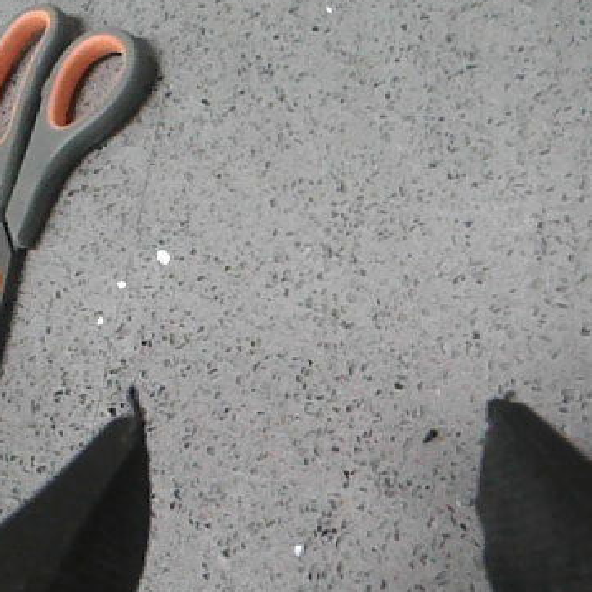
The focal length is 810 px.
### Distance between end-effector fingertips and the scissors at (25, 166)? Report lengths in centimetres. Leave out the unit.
23.3

